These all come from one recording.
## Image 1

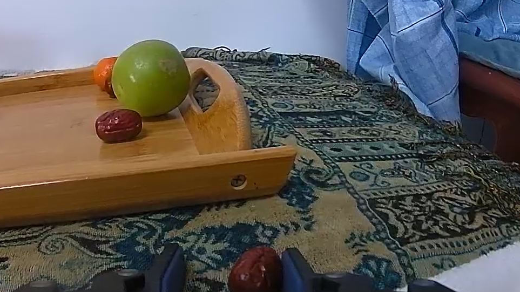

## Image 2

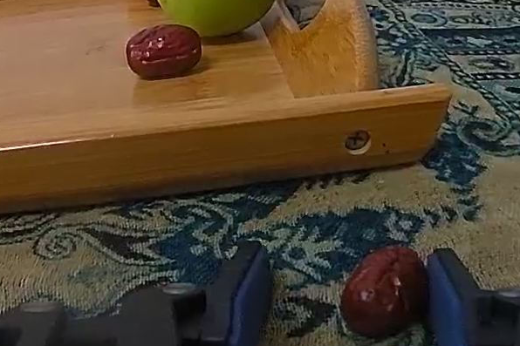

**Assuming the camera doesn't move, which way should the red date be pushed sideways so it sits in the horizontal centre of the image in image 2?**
right

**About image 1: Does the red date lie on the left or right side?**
left

